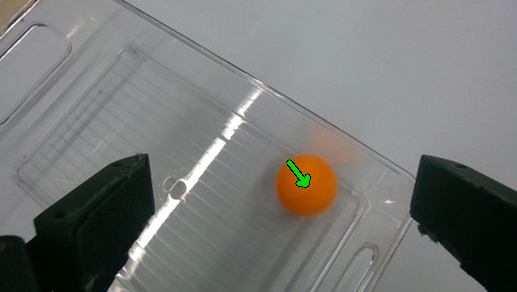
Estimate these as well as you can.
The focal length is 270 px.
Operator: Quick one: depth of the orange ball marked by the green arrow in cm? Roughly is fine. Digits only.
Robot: 16
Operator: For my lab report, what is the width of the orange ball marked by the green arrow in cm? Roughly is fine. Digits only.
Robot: 4
